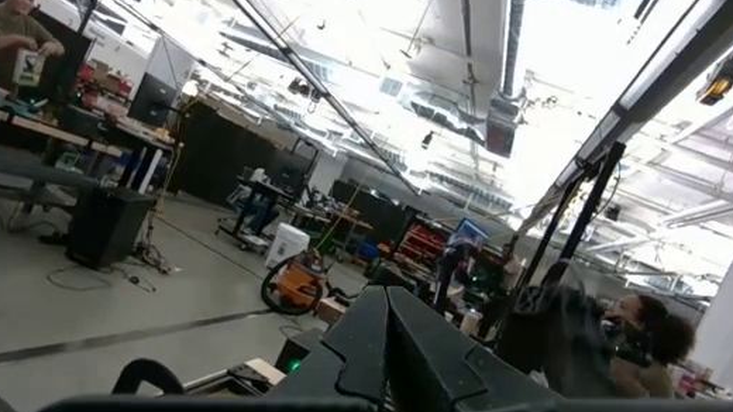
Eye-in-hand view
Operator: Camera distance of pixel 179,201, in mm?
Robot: about 6220 mm
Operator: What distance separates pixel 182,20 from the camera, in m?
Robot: about 5.971 m
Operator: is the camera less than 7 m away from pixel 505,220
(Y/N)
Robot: Y
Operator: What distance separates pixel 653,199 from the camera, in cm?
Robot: about 524.5 cm
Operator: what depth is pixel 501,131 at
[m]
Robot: about 5.721 m
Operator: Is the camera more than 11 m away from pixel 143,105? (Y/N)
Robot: N
